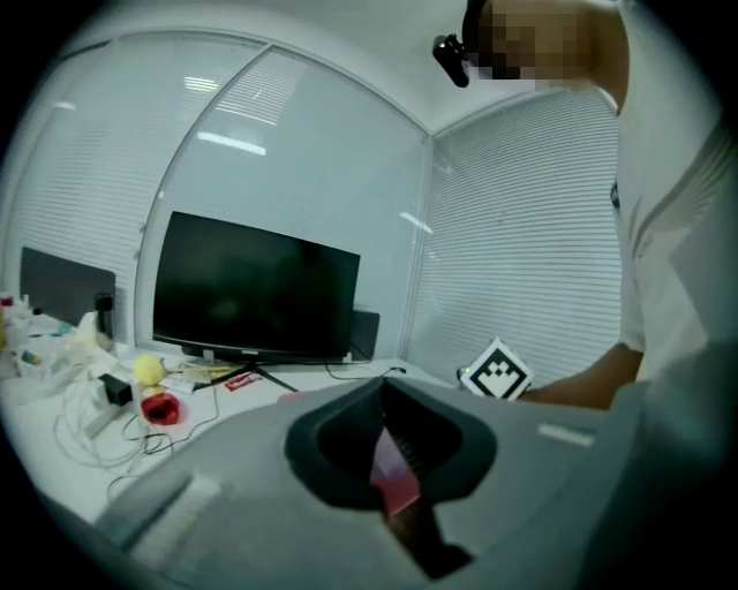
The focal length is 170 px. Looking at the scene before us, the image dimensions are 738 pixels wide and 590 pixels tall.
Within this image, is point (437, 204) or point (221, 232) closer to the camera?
point (221, 232)

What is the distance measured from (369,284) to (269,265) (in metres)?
0.517

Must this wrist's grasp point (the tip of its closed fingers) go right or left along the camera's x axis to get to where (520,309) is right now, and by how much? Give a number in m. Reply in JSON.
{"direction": "right", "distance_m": 0.595}

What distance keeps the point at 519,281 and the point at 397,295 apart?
24.64 inches

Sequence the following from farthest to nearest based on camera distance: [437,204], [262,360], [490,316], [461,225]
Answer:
[437,204]
[461,225]
[490,316]
[262,360]

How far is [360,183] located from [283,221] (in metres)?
0.445

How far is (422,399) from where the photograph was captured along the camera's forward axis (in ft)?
0.247

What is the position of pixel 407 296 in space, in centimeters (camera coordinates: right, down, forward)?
(19.6, 2.1, 104.6)

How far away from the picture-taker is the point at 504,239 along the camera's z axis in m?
0.681

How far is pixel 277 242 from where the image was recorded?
1.606ft

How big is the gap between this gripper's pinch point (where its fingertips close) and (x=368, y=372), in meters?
0.748

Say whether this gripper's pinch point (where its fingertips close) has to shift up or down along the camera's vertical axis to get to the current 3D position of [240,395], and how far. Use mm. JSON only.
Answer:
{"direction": "down", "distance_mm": 244}

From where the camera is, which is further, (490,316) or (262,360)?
(490,316)

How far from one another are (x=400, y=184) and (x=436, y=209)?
0.892 ft

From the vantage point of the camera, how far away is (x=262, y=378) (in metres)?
0.507

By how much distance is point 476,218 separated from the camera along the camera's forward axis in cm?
79.9

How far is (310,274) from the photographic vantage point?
0.551 m

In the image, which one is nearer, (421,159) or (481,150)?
(481,150)

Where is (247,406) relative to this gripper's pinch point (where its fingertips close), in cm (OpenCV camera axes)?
(-35.5, 25.4, 25.0)

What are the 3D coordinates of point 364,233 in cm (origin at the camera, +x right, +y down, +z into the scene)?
(-5.4, -30.7, 86.2)

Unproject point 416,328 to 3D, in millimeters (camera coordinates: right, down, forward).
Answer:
(246, 213, 1009)

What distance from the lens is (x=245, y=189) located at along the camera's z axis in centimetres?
53.5

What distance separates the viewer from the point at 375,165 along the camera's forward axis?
0.852 meters

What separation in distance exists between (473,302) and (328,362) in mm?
744

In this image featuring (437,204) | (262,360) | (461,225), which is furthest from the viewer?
(437,204)

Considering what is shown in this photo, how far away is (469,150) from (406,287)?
0.983 meters

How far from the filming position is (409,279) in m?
1.048
